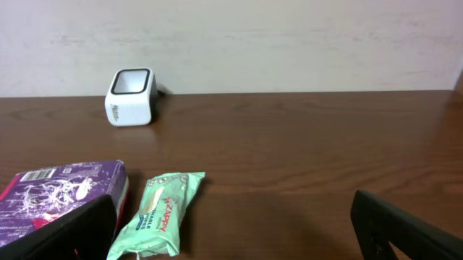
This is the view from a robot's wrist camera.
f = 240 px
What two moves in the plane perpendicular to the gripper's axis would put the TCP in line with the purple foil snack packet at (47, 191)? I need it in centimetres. 19.5 cm to the left, 9.3 cm down.
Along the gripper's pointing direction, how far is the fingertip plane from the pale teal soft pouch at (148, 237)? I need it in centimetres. 8.7 cm.
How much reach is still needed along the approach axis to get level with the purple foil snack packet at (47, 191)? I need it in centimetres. 12.5 cm.
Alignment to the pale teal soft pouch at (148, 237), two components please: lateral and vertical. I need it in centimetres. 7.8 cm to the left, 11.6 cm down.
